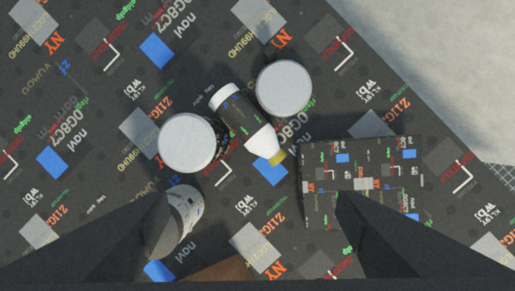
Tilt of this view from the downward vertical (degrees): 5 deg
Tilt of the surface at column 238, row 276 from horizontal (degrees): 90 deg
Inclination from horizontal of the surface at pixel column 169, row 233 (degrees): 57 deg
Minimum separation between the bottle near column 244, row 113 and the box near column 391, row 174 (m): 0.018 meters
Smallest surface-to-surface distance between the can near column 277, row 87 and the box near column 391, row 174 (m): 0.044 meters
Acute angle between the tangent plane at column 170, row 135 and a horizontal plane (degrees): 0 deg
